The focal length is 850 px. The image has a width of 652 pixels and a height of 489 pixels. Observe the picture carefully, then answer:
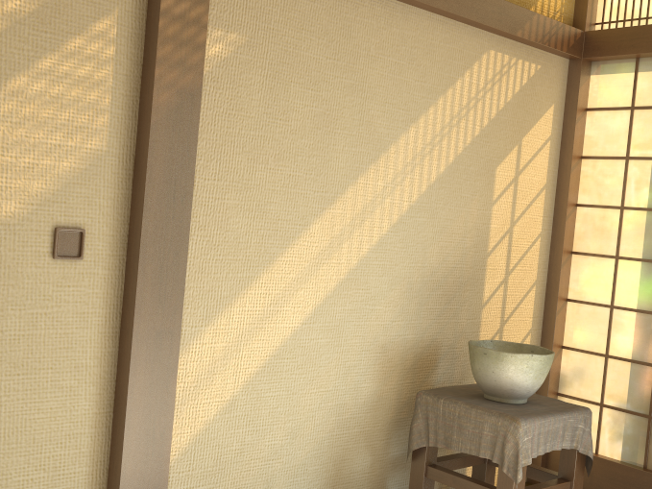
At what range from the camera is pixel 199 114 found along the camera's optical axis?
286 centimetres

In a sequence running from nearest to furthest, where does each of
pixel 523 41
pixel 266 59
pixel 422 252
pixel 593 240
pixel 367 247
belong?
1. pixel 266 59
2. pixel 367 247
3. pixel 422 252
4. pixel 523 41
5. pixel 593 240

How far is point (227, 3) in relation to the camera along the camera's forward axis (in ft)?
9.79

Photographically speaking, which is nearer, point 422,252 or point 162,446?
point 162,446

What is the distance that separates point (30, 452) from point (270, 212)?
1193 mm

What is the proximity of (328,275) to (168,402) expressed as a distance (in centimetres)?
88

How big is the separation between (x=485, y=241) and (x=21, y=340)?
2.31 meters

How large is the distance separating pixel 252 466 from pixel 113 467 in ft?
2.04

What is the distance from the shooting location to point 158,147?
2763 millimetres

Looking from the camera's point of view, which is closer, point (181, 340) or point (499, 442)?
point (181, 340)

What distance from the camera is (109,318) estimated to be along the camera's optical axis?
279 centimetres

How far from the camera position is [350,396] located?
11.8ft

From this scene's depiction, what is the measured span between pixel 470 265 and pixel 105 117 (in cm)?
200

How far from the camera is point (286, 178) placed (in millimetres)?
3243

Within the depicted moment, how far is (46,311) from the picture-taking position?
104 inches

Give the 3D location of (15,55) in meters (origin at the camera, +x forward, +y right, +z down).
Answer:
(2.49, -0.92, -0.56)

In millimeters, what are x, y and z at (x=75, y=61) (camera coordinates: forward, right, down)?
(2623, -780, -568)

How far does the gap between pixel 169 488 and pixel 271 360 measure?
1.98ft

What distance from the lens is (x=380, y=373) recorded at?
3.70 meters

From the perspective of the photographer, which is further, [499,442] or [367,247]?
[367,247]

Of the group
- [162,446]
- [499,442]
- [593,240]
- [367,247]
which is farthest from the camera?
[593,240]

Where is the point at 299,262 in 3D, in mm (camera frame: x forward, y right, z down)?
(3324, -106, 71)

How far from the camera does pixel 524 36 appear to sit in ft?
13.4
